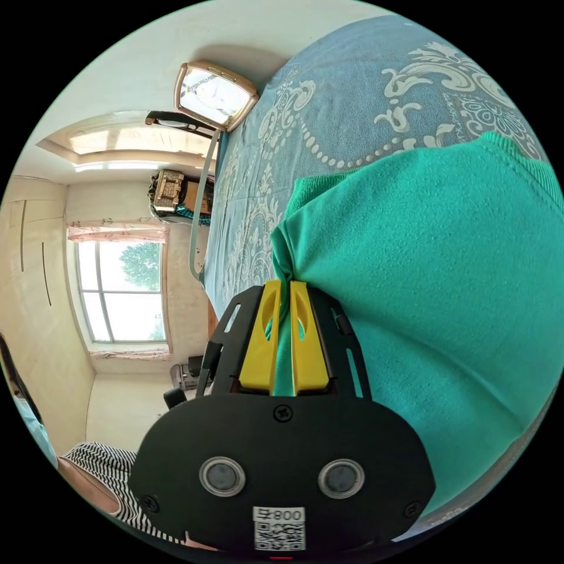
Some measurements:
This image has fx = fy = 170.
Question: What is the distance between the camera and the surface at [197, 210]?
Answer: About 2.8 ft.

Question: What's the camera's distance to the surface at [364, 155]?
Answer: 0.5 ft.

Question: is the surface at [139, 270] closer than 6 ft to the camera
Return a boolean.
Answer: False

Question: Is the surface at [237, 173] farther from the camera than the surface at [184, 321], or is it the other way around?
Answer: The surface at [184, 321] is farther.

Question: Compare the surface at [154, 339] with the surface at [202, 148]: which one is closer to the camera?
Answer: The closer one is the surface at [202, 148].

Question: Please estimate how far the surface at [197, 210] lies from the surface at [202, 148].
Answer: Roughly 4.0 ft in a straight line.

